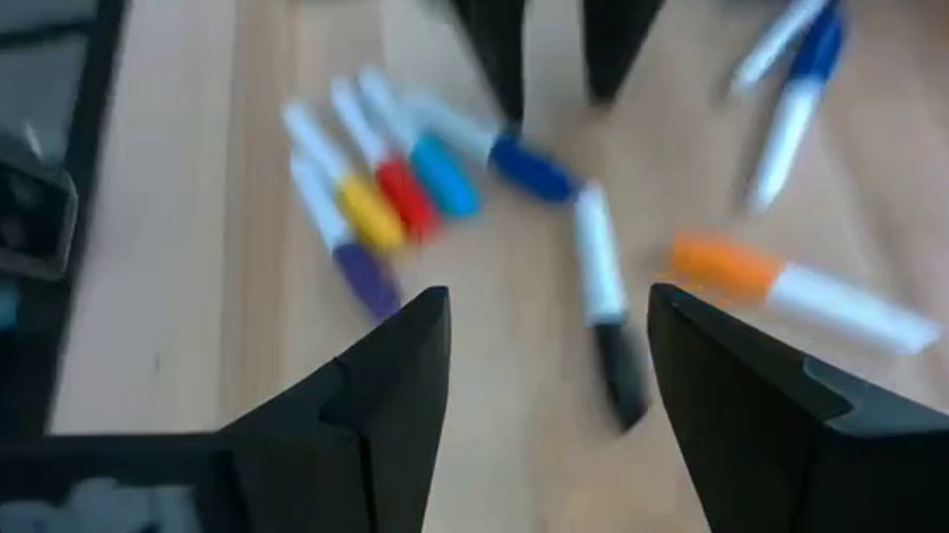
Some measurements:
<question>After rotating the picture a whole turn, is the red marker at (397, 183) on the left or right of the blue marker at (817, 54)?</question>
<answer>Left</answer>
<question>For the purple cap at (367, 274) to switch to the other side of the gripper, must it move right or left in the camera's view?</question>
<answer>Right</answer>
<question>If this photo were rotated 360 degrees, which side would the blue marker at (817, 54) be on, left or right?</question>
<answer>Right</answer>
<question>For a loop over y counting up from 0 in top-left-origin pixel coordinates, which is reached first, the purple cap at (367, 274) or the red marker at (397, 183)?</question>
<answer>The red marker</answer>
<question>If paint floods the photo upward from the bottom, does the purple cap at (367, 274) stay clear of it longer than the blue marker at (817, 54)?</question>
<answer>No</answer>
